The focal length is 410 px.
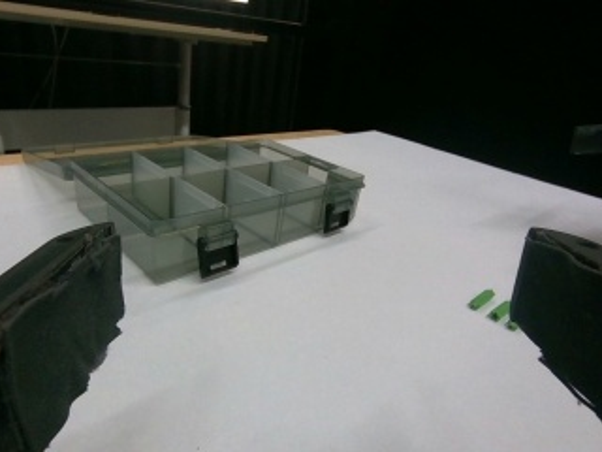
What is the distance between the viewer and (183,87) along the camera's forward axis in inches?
72.41

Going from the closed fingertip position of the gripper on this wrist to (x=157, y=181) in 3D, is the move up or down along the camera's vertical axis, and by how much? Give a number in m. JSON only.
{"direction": "up", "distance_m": 0.038}

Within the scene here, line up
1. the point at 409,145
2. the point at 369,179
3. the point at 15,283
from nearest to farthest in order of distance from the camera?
1. the point at 15,283
2. the point at 369,179
3. the point at 409,145

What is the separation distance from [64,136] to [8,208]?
1491 mm

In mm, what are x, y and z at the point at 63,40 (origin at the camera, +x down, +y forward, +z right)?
(-792, 1677, -1016)

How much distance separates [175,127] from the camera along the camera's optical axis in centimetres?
187.7

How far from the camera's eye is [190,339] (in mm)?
200

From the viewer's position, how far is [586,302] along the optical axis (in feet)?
0.252

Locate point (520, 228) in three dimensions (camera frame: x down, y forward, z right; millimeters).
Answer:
(3, 410, 214)

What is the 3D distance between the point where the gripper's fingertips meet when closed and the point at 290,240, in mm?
196

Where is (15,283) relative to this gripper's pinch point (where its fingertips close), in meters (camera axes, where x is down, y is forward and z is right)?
(0.001, -0.054, -0.047)

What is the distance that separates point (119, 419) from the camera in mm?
155

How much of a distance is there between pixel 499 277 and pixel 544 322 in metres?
0.245

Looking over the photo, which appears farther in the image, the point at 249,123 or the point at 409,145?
the point at 249,123

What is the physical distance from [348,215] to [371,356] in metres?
0.160

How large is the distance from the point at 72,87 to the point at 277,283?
192.8 cm

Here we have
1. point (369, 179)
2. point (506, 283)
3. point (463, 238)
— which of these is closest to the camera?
point (506, 283)

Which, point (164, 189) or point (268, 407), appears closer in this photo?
point (268, 407)

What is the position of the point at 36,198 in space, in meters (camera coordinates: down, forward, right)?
(-0.022, 0.310, -0.209)

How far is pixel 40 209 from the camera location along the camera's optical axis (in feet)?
0.965

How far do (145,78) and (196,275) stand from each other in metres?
2.081

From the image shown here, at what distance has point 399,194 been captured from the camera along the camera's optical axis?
451 millimetres

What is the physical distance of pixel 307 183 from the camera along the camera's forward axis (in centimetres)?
32.7

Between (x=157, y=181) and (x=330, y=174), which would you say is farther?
(x=330, y=174)

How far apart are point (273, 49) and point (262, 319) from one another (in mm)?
2595

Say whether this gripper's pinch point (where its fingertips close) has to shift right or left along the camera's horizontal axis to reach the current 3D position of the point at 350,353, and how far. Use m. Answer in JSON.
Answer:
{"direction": "right", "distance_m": 0.022}

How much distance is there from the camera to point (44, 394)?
0.061 meters
